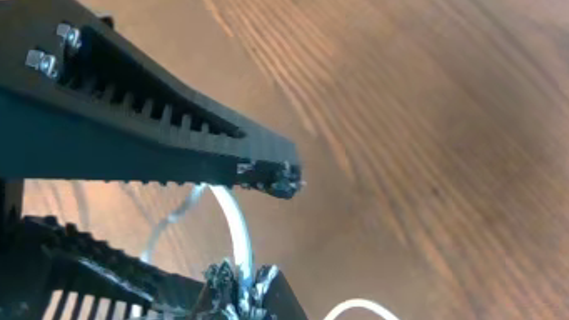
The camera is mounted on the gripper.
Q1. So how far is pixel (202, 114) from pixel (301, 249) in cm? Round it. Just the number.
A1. 39

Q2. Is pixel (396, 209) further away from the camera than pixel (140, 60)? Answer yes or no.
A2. yes

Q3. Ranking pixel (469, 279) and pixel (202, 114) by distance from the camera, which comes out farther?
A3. pixel (469, 279)

